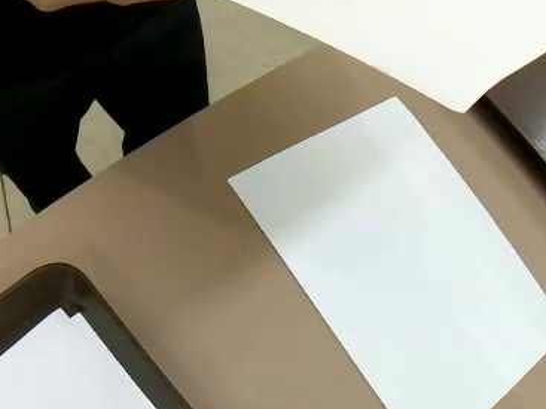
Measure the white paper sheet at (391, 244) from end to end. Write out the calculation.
Actual span ≈ 29.4 cm
Endpoints: (316, 137), (499, 399)
Span in the image = sqrt((499 - 316)^2 + (399 - 137)^2) = 320 px
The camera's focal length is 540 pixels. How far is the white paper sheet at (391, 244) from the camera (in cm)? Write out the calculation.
Distance from the camera = focal length * actual span / span in the image = 540 * 29.4 / 320 = 49.6 cm
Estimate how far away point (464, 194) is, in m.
0.511
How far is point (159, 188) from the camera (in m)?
0.435
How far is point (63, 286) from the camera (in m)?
0.372
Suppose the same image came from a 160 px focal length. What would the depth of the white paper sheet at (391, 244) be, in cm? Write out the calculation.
Distance from the camera = focal length * actual span / span in the image = 160 * 29.4 / 320 = 14.7 cm
